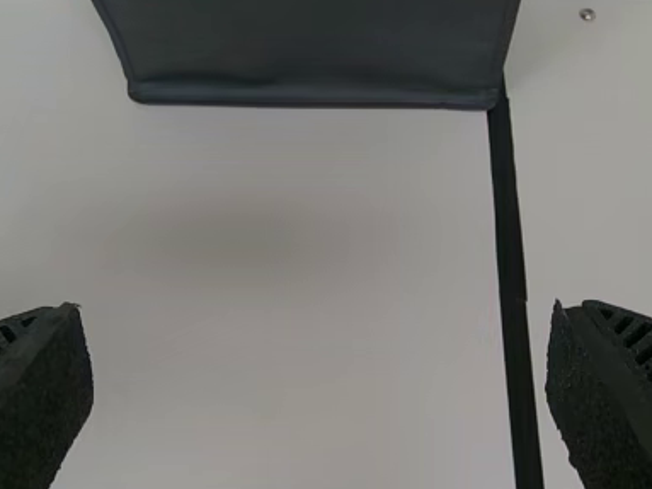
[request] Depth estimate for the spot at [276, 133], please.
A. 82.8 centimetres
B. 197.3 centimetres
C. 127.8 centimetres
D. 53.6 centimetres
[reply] D.
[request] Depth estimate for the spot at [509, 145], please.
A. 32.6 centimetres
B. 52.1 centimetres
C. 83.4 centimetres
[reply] B.
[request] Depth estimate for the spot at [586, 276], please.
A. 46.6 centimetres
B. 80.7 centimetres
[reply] A.
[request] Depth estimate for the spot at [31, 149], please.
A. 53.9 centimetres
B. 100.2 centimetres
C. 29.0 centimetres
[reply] A.
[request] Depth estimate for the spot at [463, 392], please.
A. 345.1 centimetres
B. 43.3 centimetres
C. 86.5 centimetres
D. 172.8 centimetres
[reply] B.
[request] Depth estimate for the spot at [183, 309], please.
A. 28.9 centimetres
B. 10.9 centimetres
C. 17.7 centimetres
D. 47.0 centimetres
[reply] D.
